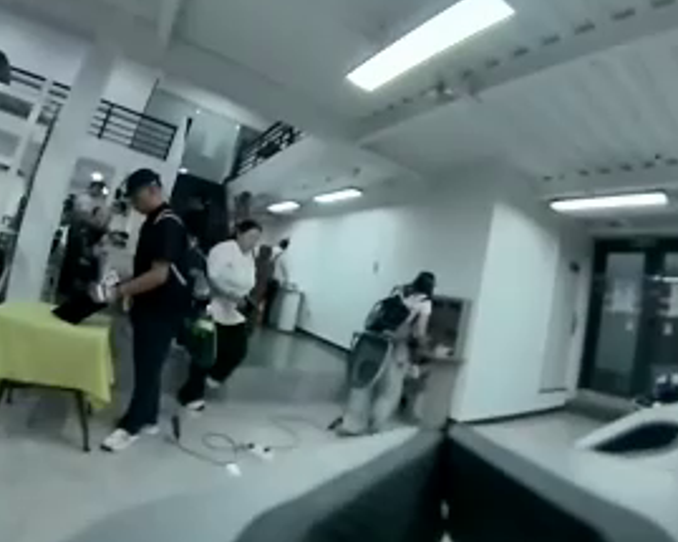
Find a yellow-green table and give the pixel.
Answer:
[39,346]

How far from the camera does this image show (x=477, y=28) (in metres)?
1.628

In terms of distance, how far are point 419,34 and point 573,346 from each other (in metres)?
4.910

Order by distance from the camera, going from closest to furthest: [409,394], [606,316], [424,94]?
[424,94] < [409,394] < [606,316]

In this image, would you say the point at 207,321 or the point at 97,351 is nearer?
the point at 97,351

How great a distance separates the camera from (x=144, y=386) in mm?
2415

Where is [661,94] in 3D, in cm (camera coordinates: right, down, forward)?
(238.7, -134.8, 202.7)

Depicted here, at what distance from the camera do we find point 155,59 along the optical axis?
3.099 m

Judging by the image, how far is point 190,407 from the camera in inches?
122.89

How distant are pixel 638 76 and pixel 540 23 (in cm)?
89.5

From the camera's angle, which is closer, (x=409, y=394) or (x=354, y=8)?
(x=354, y=8)

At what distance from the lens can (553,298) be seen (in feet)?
14.792

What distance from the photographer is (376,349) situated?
10.282ft

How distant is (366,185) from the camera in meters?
5.675

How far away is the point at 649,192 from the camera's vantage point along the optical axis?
9.399 ft

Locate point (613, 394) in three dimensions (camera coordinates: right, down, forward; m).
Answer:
(3.888, 1.904, 4.480)

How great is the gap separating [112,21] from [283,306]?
15.623 ft

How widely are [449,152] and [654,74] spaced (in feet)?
8.161
